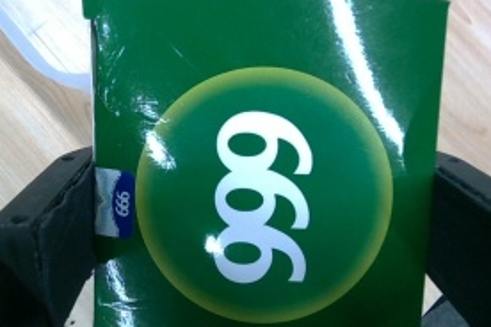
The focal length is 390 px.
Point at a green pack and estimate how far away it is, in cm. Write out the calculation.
Location: (267, 89)
Edge pixels: (104, 171), (433, 173)
Apparent size = √((433 - 104)² + (173 - 171)²) = 329 px
True size ≈ 7.1 cm
Distance from the camera = focal length · true size / apparent size = 390 · 7.1 / 329 = 8.4 cm
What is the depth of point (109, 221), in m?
0.085
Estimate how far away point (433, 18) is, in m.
0.077
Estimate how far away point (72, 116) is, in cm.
29.0
